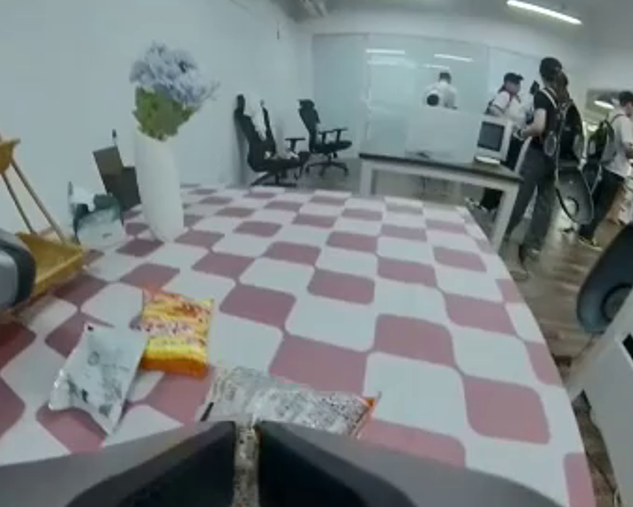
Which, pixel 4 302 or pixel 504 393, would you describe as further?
pixel 504 393

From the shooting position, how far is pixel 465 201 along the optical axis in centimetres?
315.1

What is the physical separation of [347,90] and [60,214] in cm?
438.7

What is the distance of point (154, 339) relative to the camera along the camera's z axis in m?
0.23

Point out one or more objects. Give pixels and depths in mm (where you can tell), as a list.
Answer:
- white packet (102,365): 199 mm
- orange snack bag (178,326): 246 mm
- silver packet (293,410)

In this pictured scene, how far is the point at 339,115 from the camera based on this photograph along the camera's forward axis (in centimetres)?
443.8

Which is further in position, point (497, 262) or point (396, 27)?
point (396, 27)

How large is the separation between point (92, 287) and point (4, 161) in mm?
215

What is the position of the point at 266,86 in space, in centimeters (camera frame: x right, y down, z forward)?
(-52.2, -201.7, 313.0)

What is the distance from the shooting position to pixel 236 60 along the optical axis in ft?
7.91

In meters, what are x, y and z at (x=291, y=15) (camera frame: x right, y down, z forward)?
(-0.206, -3.584, 3.616)

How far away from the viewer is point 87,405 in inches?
6.52

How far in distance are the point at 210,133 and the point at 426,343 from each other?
2450 millimetres

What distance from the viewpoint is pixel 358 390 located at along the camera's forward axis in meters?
0.23

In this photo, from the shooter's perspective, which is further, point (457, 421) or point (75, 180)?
point (75, 180)

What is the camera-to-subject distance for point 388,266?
0.42 meters

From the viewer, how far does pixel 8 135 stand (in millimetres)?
676

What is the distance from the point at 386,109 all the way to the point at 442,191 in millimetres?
1925
